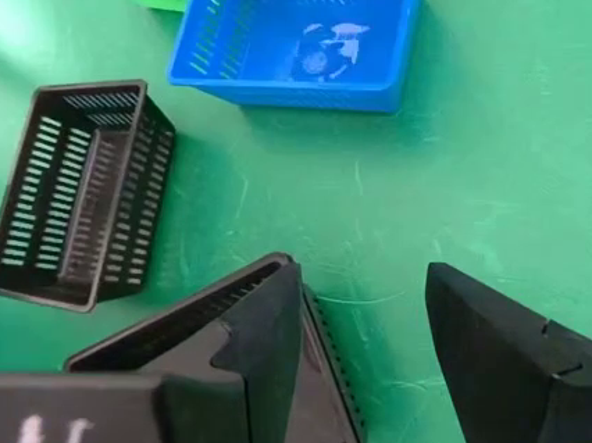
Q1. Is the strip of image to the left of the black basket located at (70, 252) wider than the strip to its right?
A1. no

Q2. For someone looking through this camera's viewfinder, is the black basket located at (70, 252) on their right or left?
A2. left

